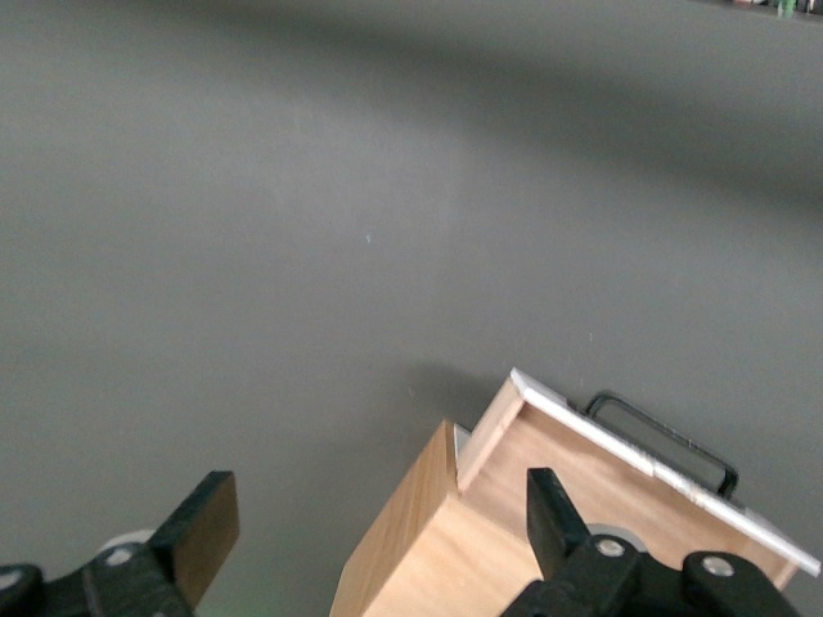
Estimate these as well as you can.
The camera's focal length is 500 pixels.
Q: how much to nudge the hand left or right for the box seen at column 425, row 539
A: 18 mm right
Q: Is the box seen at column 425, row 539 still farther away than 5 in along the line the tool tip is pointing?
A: yes
